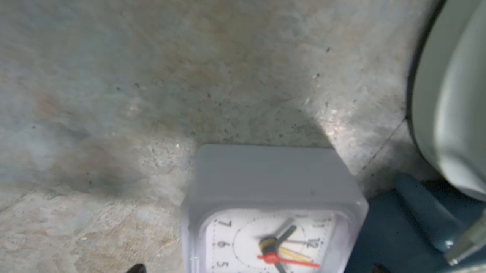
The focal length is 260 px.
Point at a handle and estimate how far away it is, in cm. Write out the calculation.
Location: (438, 225)
Opposite edges: (415, 220), (436, 199)
Span in the image = √((436 − 415)² + (220 − 199)²) = 30 px
True span ≈ 1.2 cm
Depth = focal length × true span / span in the image = 260 × 1.2 / 30 = 10.4 cm
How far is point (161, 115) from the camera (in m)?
0.10
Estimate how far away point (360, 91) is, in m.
0.10
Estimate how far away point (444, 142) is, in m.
0.09
